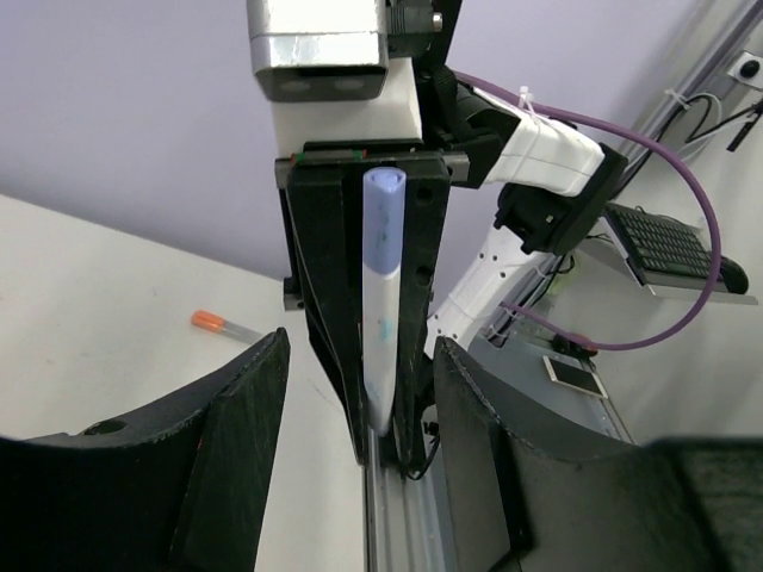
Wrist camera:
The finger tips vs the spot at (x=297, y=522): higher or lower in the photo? The finger tips are higher in the photo.
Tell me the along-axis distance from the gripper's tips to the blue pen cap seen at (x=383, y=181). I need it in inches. 1.1 inches or so.
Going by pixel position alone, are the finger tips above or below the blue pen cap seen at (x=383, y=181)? In the picture, the finger tips are below the blue pen cap seen at (x=383, y=181).
